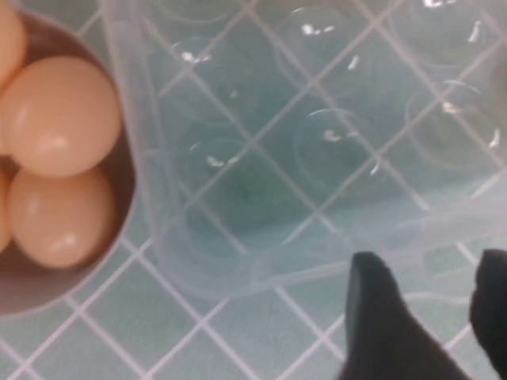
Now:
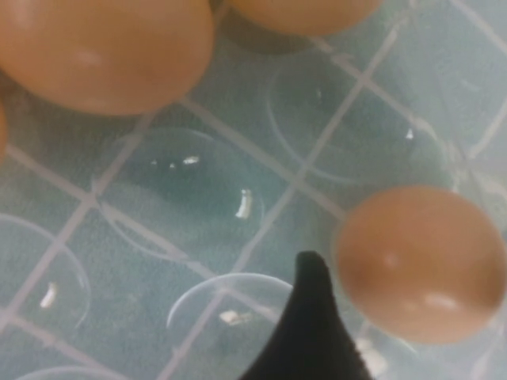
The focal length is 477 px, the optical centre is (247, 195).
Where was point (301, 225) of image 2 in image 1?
[502, 67]
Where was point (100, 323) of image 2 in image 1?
[361, 100]
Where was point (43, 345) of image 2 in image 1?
[327, 104]
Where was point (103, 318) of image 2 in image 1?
[363, 97]
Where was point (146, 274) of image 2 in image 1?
[395, 76]
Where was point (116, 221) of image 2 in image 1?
[385, 39]
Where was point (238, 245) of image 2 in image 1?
[456, 71]
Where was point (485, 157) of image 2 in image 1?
out of view
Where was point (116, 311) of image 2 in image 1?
[372, 95]
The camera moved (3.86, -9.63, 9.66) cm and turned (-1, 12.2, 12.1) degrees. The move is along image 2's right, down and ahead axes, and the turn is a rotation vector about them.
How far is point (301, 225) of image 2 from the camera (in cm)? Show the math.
In image 1: (502, 67)
Lens distortion: small
Corrected for the turn = (502, 67) rotated by (1, -12.2, -12.1) degrees = (355, 32)
Parallax in y = 32 - 225 = -193 px
Pixels from centre = 32 - 195 = -163 px
Depth = (focal length * move down - pixels from centre * move ahead) / parallax = (477 * (-9.63) - (-163) * 9.66) / (-193) = (-4593.51 - (-1574.58)) / (-193) = -3018.93 / (-193) = 15.6 cm
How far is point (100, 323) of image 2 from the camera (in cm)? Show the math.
In image 1: (361, 100)
Lens distortion: small
Corrected for the turn = (361, 100) rotated by (1, -12.2, -12.1) degrees = (236, 83)
Parallax in y = 83 - 323 = -240 px
Pixels from centre = 83 - 195 = -112 px
Depth = (focal length * move down - pixels from centre * move ahead) / parallax = (477 * (-9.63) - (-112) * 9.66) / (-240) = (-4593.51 - (-1081.92)) / (-240) = -3511.59 / (-240) = 14.6 cm
